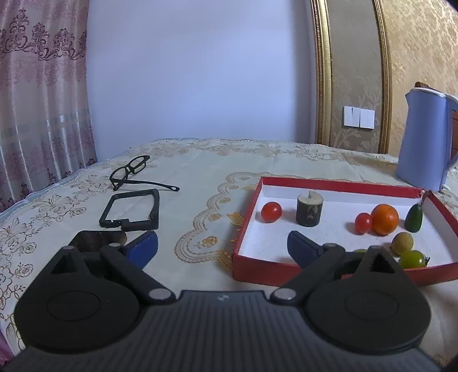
What is the position of the dark cut cylinder in cm, measured from the camera along the axes x right, y down, z forward? (10.5, 3.9, 24.6)
